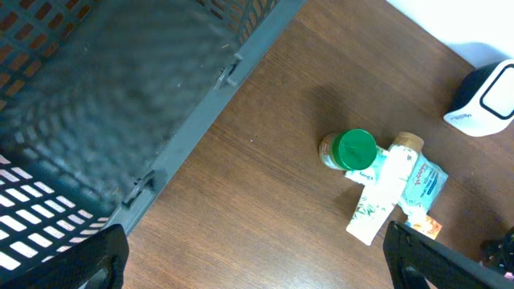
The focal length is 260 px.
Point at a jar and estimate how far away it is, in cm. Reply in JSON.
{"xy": [347, 147], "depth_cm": 40.5}
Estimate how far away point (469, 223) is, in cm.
52.9
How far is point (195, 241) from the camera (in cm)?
44.1
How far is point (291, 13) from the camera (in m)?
0.195
